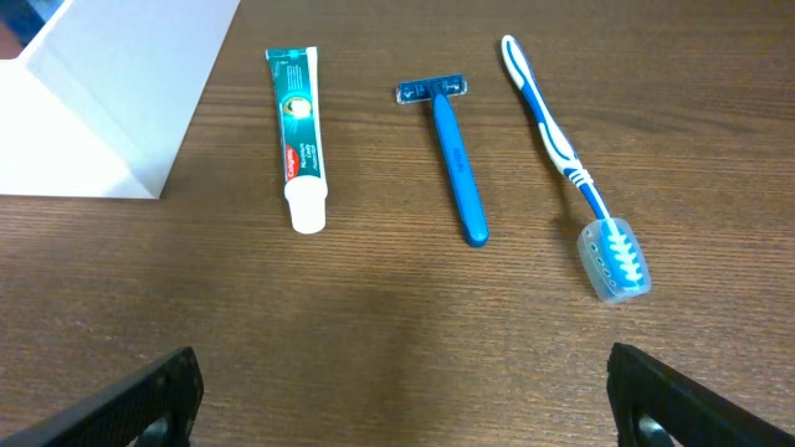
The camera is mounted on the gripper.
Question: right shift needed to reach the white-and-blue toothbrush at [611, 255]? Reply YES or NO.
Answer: YES

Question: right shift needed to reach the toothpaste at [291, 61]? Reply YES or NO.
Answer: NO

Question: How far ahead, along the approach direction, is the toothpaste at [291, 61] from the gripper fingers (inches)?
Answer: 8.3

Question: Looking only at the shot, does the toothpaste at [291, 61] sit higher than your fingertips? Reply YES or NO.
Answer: YES

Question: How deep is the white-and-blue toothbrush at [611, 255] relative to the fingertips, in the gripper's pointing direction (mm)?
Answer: 81

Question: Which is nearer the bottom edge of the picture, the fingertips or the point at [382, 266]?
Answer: the fingertips

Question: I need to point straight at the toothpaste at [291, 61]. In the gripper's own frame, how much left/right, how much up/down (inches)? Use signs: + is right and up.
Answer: (-2.7, 2.3)

